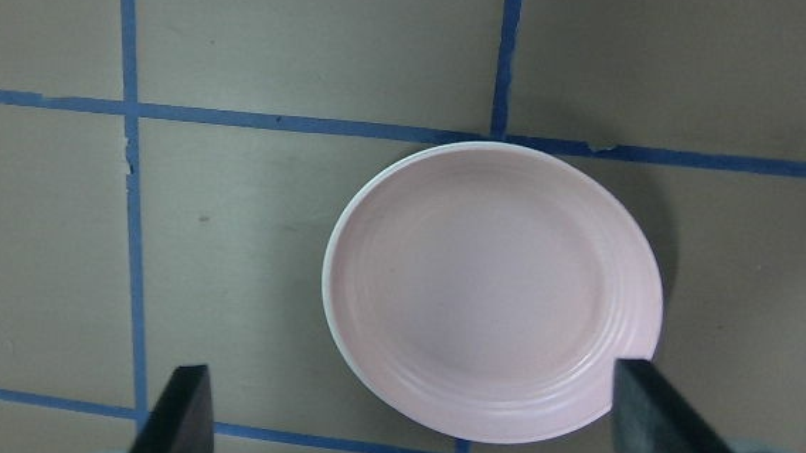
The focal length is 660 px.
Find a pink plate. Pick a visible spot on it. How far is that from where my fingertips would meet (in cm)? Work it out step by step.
Where the fingertips would meet: at (407, 376), depth ≈ 16.0 cm
Pink plate: at (489, 279), depth ≈ 43.3 cm
Forward = object depth − fingertip depth = 43.3 − 16.0 = 27.3 cm
Right of the fingertips ≈ 7.5 cm
Down from the fingertips ≈ 3.4 cm
Straight-line distance = √(forward² + right² + down²) = √(27.3² + 7.5² + 3.4²) = 28.5 cm
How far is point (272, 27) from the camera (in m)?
0.419
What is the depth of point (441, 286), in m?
0.438
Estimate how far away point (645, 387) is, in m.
0.133
